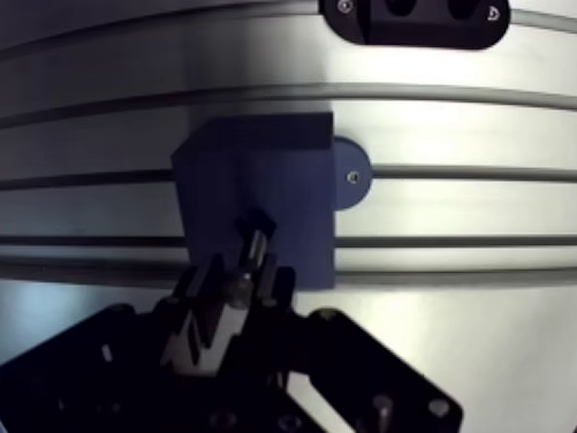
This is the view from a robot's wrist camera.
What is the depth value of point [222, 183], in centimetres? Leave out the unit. 20.4
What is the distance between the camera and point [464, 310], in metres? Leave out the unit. 0.294
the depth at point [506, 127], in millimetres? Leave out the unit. 242
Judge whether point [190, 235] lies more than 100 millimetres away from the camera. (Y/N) Y
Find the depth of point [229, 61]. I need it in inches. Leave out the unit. 9.6
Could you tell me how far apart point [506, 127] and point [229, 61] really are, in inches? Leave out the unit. 6.7
